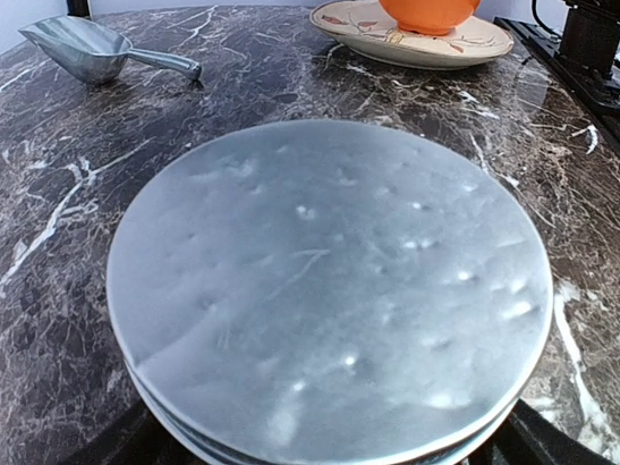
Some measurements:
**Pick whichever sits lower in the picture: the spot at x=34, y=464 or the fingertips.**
the spot at x=34, y=464

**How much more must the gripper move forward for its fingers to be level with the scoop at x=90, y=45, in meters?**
approx. 0.231 meters

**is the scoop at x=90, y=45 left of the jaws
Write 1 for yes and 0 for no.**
1

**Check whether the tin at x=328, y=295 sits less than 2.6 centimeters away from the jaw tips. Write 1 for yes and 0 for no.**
0

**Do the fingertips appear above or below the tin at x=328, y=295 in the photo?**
below

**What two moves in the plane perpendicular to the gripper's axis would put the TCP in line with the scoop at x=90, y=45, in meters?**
left: 0.192 meters, up: 0.091 meters

